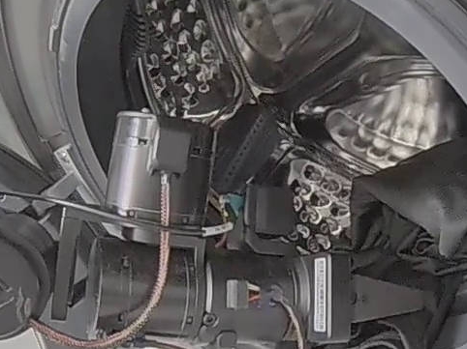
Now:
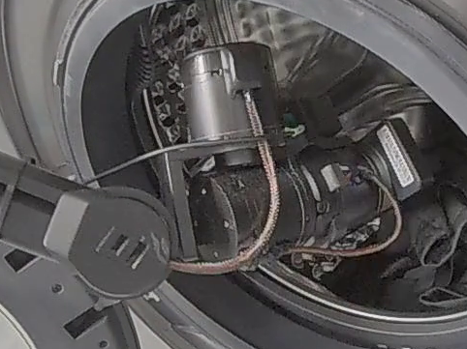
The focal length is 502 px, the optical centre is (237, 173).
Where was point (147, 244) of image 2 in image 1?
moved
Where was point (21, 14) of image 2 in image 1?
out of view
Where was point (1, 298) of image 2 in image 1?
out of view
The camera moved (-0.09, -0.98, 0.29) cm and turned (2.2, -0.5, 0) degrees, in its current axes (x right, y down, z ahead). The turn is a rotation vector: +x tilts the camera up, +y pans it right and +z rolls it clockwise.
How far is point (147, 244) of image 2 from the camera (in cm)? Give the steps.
Match in image 1: it moved, so can't triangulate
Estimated depth: about 25.4 cm
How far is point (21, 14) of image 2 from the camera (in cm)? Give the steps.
Match in image 1: out of view, so can't triangulate
Estimated depth: about 29.4 cm
